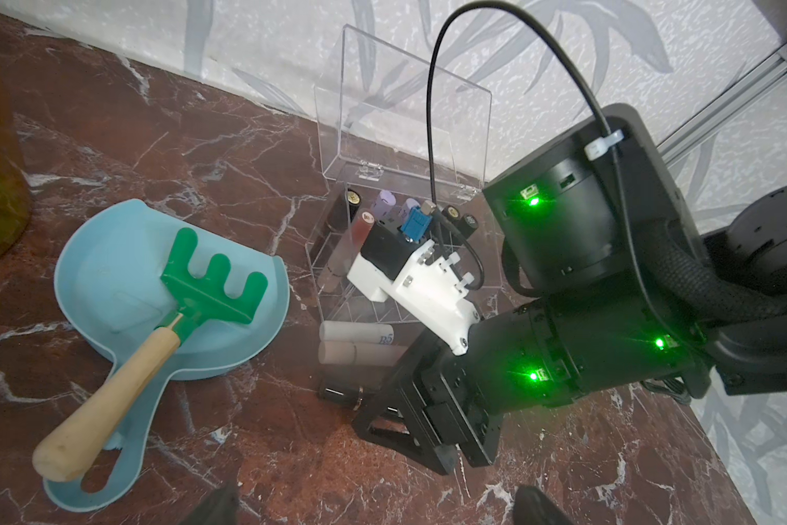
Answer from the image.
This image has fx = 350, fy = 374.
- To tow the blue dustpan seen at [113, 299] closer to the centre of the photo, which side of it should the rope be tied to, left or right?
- Right
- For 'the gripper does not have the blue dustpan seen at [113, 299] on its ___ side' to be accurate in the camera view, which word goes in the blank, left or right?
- Right
